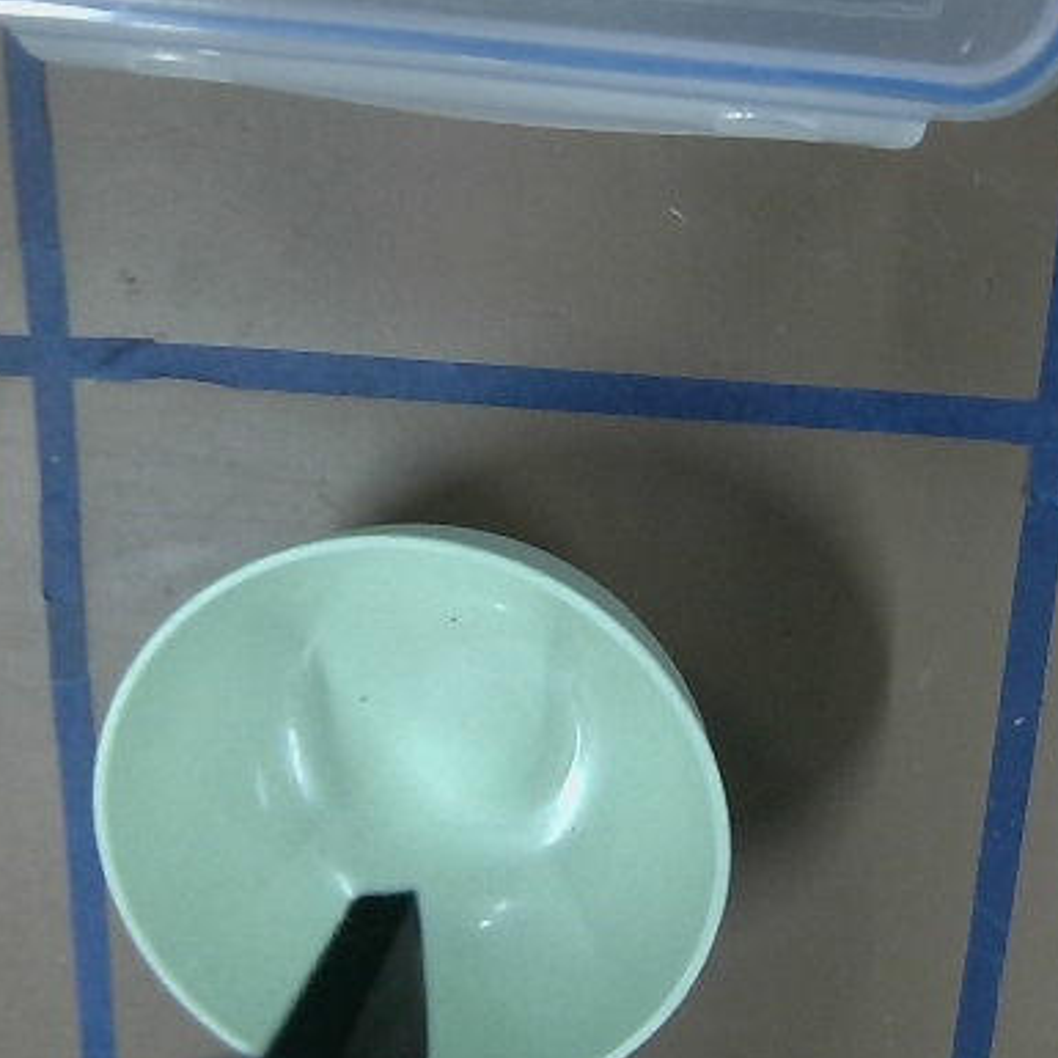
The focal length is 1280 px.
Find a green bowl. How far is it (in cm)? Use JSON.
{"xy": [419, 809], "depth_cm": 32.1}
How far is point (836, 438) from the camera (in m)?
0.296
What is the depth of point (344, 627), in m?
0.309
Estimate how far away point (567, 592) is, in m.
0.249
